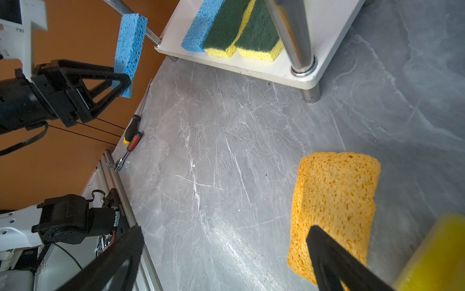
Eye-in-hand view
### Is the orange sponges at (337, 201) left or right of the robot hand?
right

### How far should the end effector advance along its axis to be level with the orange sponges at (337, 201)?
1.7 inches

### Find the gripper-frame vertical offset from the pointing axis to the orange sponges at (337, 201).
down by 0.8 inches

